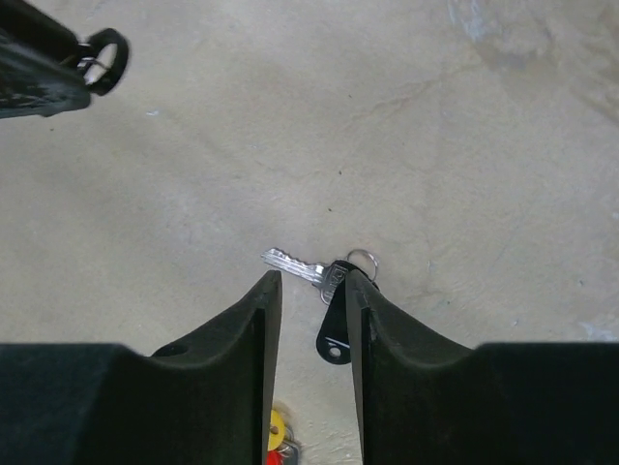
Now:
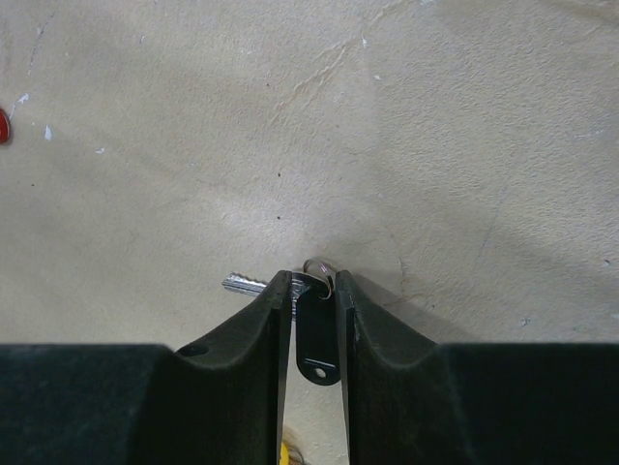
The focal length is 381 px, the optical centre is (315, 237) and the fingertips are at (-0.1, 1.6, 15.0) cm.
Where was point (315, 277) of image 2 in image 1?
[358, 266]
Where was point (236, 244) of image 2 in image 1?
[280, 227]
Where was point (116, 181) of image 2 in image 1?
[162, 146]
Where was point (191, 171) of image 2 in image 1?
[251, 153]
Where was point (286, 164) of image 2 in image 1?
[349, 165]
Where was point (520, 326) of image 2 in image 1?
[512, 325]
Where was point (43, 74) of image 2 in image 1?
[108, 24]
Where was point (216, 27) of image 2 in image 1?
[313, 36]
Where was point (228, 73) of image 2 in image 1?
[315, 76]
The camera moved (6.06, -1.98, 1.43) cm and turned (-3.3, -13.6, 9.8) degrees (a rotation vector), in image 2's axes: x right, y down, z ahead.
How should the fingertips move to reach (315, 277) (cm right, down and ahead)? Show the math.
In image 1: (358, 266)
Lens distortion: small
Corrected for the turn = (358, 266) rotated by (3.3, 13.6, -9.8) degrees = (456, 229)
Parallax in x = 456 − 315 = 141 px
Pixels from centre = 456 − 315 = 141 px
Depth = (focal length × move right − pixels from centre × move ahead) ÷ parallax = (381 × 6.06 − 141 × 1.43) ÷ 141 = (2308.86 − 201.63) ÷ 141 = 2107.23 ÷ 141 = 14.9 cm
Right of the camera = (x − centre x) × depth ÷ focal length = (315 − 315) × 14.9 ÷ 381 = 0.0 cm
Down from the camera = (y − centre y) × depth ÷ focal length = (277 − 237) × 14.9 ÷ 381 = 1.6 cm
Offset = (right, down, depth) − fingertips = (0.0, 1.6, 14.9) − (-0.1, 1.6, 15.0) = (0.1, 0.0, -0.1) cm
Between the fingers? yes
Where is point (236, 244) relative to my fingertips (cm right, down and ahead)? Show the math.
In image 1: (280, 227)
Lens distortion: small
Corrected for the turn = (280, 227) rotated by (3.3, 13.6, -9.8) degrees = (367, 203)
Parallax in x = 367 − 236 = 131 px
Pixels from centre = 367 − 315 = 52 px
Depth = (focal length × move right − pixels from centre × move ahead) ÷ parallax = (381 × 6.06 − 52 × 1.43) ÷ 131 = (2308.86 − 74.36) ÷ 131 = 2234.5 ÷ 131 = 17.1 cm
Right of the camera = (x − centre x) × depth ÷ focal length = (236 − 315) × 17.1 ÷ 381 = -3.5 cm
Down from the camera = (y − centre y) × depth ÷ focal length = (244 − 237) × 17.1 ÷ 381 = 0.3 cm
Offset = (right, down, depth) − fingertips = (-3.5, 0.3, 17.1) − (-0.1, 1.6, 15.0) = (-3.4, -1.3, 2.1) cm
Between the fingers? no
